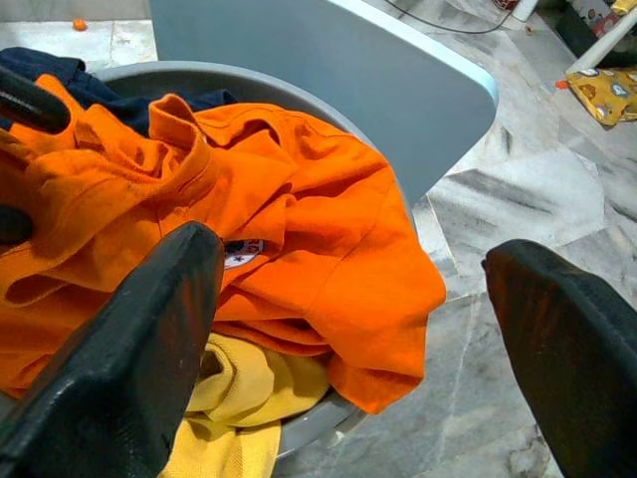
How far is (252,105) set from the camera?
0.925ft

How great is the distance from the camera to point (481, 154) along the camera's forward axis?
124.7 cm

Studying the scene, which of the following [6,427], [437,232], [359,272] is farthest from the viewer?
[437,232]

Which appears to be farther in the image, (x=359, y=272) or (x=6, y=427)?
(x=359, y=272)

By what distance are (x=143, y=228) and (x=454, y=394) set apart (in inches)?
33.46

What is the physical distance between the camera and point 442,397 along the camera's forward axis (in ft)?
2.813

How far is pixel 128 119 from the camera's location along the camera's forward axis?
286mm

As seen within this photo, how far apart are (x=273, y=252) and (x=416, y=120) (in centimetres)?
24.7

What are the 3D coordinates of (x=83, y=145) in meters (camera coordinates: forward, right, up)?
(0.209, -0.124, 0.048)

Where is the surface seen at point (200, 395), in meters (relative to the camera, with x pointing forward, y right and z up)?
(0.202, -0.059, -0.080)

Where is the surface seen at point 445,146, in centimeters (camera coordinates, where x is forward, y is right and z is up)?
(40.3, 12.8, 9.1)

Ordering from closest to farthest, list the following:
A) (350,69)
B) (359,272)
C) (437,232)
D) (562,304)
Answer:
(562,304)
(359,272)
(350,69)
(437,232)

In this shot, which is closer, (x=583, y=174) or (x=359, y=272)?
(x=359, y=272)

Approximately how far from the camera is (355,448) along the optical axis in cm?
77.0

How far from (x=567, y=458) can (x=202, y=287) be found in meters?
0.079

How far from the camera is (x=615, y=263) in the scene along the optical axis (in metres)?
1.160

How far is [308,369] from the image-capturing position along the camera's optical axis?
9.55 inches

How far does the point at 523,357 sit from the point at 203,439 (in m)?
0.181

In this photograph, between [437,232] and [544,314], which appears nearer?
[544,314]

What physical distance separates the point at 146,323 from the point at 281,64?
397 mm

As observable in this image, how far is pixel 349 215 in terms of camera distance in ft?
0.781

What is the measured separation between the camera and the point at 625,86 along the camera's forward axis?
149.7 cm

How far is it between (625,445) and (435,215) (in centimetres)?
107.1
